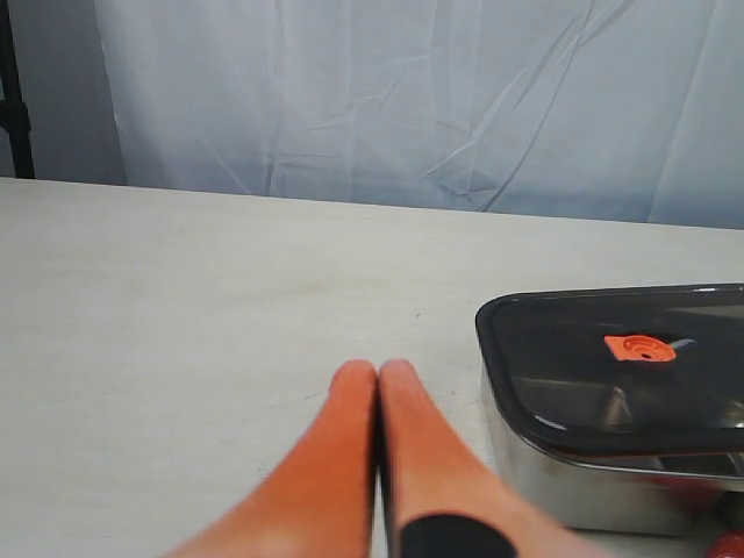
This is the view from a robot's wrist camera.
> Along the approach direction, how far is the lid at 619,371 past the fingertips? Use cm.
Approx. 18.5 cm.
> Relative to my fingertips, how far to the side is the lid at 619,371? Use cm.
Maybe 14.0 cm to the right.
